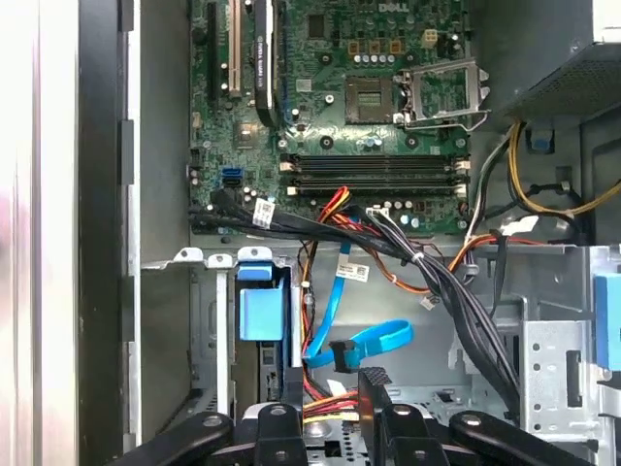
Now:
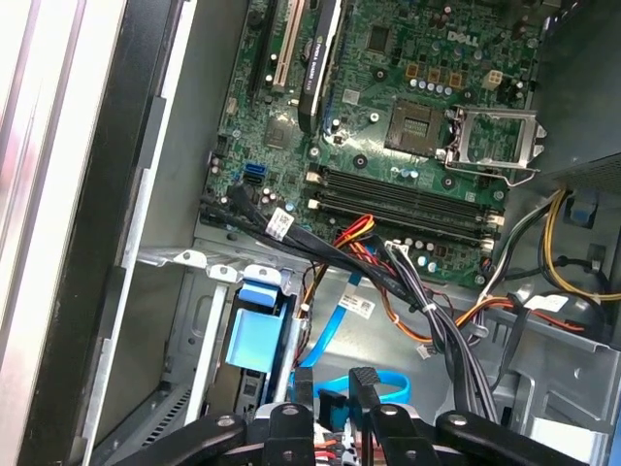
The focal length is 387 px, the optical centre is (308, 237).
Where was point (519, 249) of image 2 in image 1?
[492, 188]
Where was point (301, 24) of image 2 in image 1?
[242, 30]
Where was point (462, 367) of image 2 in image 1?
[458, 302]
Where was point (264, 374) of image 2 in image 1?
[278, 342]
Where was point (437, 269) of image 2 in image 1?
[420, 224]
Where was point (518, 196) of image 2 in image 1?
[480, 139]
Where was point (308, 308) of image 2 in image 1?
[308, 284]
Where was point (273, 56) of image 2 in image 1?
[223, 65]
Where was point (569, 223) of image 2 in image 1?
[532, 153]
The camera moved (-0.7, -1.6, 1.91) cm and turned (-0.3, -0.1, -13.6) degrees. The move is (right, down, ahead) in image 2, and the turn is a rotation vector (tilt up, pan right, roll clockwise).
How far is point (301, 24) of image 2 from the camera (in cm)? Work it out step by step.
Match in image 1: (242, 30)
Lens distortion: small
Without the rotation = (242, 30) rotated by (0.3, 0.1, 13.6) degrees = (293, 18)
Disparity in x = 293 − 301 = -8 px, too small to triangulate
Depth by eye ≈ 31.3 cm
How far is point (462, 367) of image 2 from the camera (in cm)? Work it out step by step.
Match in image 1: (458, 302)
Lens distortion: small
Without the rotation = (458, 302) rotated by (0.3, 0.1, 13.6) degrees = (439, 333)
Disparity in y = 333 − 367 = -34 px
Pixels from centre = 333 − 237 = 96 px
Depth = (focal length × move down − pixels from centre × move ahead) ÷ disparity = (387 × (-1.6) − 96 × 1.91) ÷ (-34) = (-619.2 − 183.36) ÷ (-34) = -802.56 ÷ (-34) = 23.6 cm
